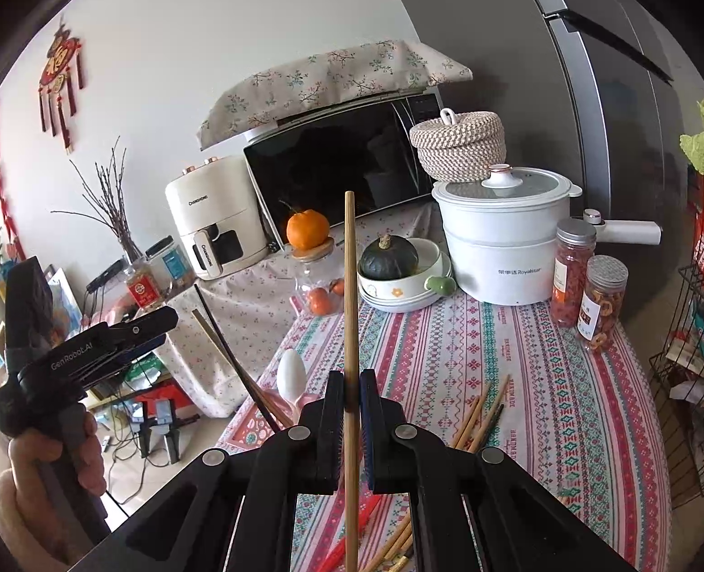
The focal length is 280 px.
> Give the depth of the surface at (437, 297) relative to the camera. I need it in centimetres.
About 44.7cm
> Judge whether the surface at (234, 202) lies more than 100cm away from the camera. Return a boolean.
False
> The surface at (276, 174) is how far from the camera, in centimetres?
About 53.5cm
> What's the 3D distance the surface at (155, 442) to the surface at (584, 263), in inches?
About 50.9in
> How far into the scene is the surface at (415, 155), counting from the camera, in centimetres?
About 57.6cm
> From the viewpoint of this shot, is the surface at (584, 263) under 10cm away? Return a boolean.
False
